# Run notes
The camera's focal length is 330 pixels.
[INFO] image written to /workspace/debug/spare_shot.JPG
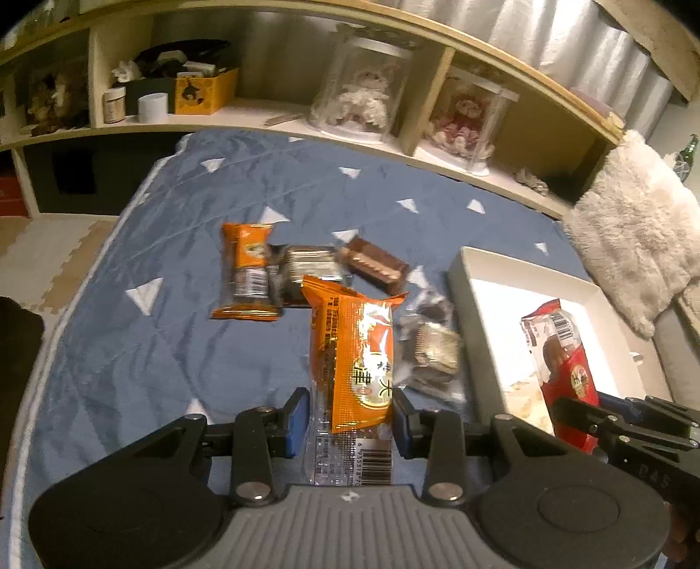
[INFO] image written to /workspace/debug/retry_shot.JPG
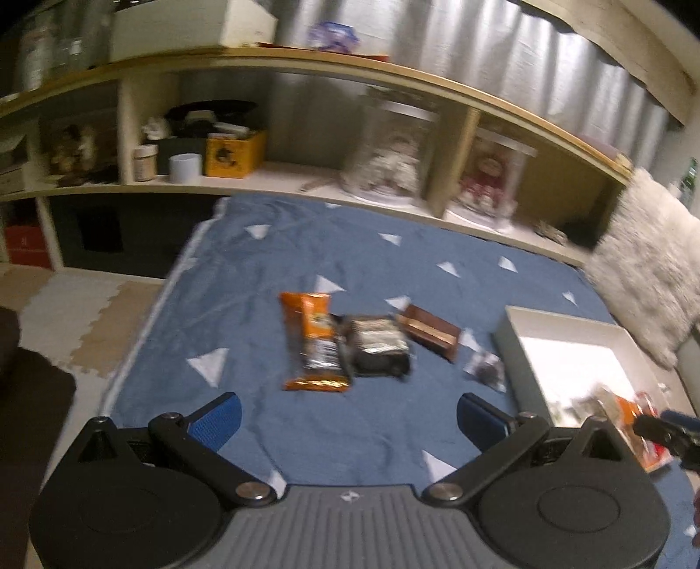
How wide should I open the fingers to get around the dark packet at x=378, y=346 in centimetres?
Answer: about 6.8 cm
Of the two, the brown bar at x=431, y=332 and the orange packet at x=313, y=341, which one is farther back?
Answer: the brown bar
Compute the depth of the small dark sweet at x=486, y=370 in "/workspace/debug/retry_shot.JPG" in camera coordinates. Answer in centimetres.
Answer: about 36.3 cm
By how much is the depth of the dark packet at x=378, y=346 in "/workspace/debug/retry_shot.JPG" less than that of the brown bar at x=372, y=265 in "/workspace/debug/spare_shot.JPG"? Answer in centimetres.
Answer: 5.2 cm
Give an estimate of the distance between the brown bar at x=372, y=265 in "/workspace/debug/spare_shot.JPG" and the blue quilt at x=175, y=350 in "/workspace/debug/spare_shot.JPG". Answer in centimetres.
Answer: about 23.6 cm
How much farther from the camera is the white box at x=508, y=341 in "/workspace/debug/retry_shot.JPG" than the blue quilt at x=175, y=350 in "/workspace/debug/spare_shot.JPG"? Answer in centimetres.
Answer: 13.7 cm
